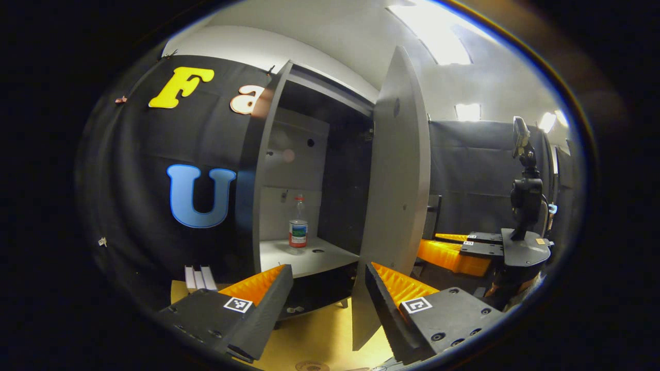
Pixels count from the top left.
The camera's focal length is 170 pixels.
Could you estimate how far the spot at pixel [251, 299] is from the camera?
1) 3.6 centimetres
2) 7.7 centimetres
2
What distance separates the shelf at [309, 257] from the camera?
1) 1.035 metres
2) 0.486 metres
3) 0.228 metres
2
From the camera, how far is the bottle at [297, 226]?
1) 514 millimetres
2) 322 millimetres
1
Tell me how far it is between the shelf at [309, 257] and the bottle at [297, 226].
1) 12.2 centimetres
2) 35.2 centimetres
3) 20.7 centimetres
1
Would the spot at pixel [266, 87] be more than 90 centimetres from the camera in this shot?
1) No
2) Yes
1
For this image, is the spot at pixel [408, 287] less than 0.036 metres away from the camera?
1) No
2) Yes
1
